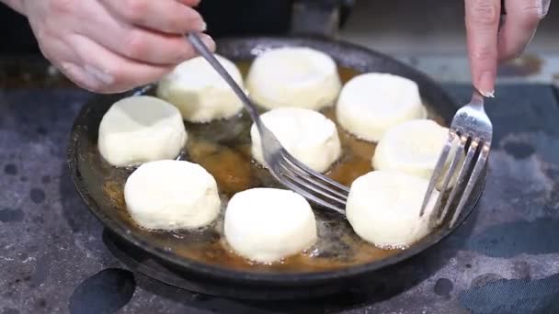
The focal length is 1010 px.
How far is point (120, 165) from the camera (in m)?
0.70
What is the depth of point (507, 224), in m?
0.72
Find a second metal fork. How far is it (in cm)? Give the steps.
Position in the image: (279, 154)
Opposite edges: (188, 35), (343, 213)
Size in pixels = sqrt((343 - 188)^2 + (213 - 35)^2) = 236 px
True size ≈ 16.0 cm
Depth = focal length * true size / size in pixels = 1010 * 16.0 / 236 = 68.5 cm
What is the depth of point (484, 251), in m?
0.70
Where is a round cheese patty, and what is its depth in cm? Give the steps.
Position in the image: (172, 196)
Opposite edges: (124, 192), (219, 198)
Size in pixels = sqrt((219 - 124)^2 + (198 - 192)^2) = 95 px
True size ≈ 6.1 cm
Depth = focal length * true size / size in pixels = 1010 * 6.1 / 95 = 64.9 cm
